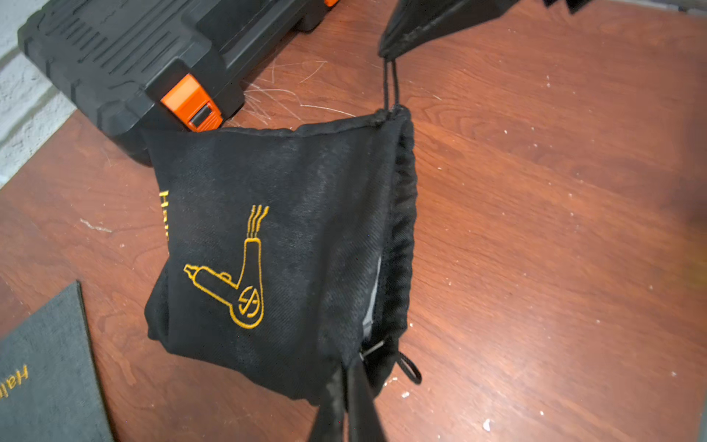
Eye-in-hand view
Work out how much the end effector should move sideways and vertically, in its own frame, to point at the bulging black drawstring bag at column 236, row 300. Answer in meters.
Left 0.076m, down 0.030m
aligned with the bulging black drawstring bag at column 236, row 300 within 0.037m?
No
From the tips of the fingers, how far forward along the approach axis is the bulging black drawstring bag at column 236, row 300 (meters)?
~0.068m
